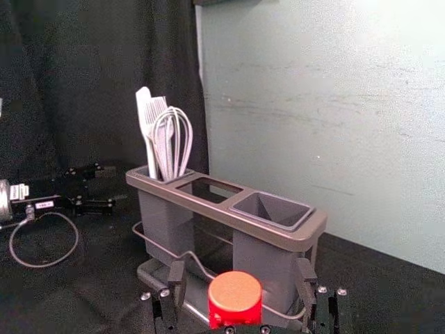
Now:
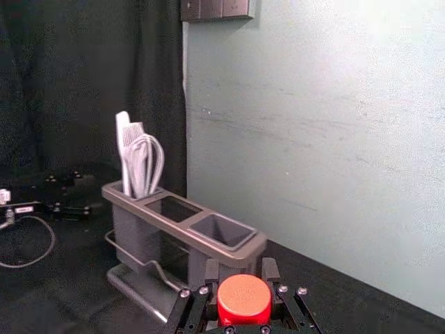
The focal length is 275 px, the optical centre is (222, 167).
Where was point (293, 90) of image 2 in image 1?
[319, 65]
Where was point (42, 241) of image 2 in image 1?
[65, 239]
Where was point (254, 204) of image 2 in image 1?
[282, 193]
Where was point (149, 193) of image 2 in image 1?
[179, 175]
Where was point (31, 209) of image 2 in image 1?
[52, 203]
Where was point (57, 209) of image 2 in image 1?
[79, 202]
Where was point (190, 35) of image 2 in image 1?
[203, 19]
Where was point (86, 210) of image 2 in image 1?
[110, 202]
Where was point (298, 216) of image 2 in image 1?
[333, 203]
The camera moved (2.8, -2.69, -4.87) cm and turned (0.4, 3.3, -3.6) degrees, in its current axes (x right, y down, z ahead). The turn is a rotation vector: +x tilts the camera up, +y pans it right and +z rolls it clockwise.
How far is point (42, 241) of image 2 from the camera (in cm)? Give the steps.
Match in image 1: (65, 239)
Lens distortion: small
Without the rotation = (65, 239) rotated by (-0.4, -3.3, 3.6) degrees = (38, 233)
Parallax in y = 233 − 241 = -8 px, too small to triangulate
Depth ≈ 51.1 cm
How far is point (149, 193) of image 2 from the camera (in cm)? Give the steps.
Match in image 1: (179, 175)
Lens distortion: small
Without the rotation = (179, 175) rotated by (-0.4, -3.3, 3.6) degrees = (162, 174)
Parallax in y = 174 − 193 = -19 px
Pixels from centre = 174 − 167 = 7 px
Depth = (focal length × move down − pixels from centre × move ahead) / parallax = (275 × (-2.69) − 7 × (-4.87)) / (-19) = (-739.75 − (-34.09)) / (-19) = -705.66 / (-19) = 37.1 cm
